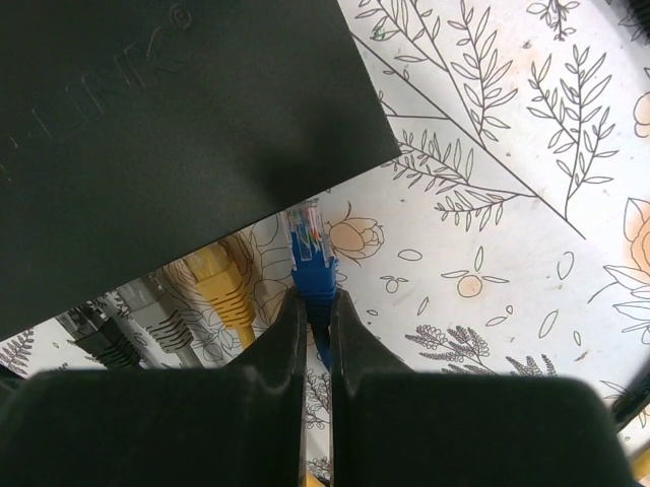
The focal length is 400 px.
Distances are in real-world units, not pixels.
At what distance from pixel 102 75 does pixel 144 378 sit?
9.8cm

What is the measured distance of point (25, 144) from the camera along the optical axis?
0.364 feet

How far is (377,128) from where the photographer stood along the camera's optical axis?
0.103m

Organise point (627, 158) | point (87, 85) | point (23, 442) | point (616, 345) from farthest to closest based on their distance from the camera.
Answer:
point (616, 345) → point (627, 158) → point (87, 85) → point (23, 442)

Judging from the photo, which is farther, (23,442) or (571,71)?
(571,71)

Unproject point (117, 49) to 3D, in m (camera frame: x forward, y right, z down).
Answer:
(0.099, -0.052, -0.050)

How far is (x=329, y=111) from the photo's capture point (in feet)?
0.334

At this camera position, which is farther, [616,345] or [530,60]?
[616,345]

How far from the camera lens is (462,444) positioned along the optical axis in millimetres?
30

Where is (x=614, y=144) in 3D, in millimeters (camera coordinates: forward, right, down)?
(123, 91, -32)

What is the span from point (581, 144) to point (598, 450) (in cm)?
12.1

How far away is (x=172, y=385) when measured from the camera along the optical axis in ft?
0.110

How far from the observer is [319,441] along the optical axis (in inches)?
7.17

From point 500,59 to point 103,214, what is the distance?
0.414 feet

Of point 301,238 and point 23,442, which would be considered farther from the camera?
point 301,238

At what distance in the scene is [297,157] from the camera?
107mm

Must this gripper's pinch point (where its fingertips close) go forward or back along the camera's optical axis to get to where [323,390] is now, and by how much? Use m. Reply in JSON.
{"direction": "forward", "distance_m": 0.021}

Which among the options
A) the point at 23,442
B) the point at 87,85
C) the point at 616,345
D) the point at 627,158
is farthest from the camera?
the point at 616,345

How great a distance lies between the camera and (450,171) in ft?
0.428

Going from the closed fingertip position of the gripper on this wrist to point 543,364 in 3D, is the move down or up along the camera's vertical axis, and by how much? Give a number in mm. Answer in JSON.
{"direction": "down", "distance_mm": 27}

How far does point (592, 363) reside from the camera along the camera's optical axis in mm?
155

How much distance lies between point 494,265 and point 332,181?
71 millimetres

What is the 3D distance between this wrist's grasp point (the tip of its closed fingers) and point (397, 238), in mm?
36

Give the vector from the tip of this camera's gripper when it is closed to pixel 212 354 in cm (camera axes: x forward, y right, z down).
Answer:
(1.7, -4.6, 2.5)

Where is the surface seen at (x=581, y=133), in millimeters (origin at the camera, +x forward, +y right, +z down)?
(123, 80, -36)

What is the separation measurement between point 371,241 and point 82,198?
92 millimetres
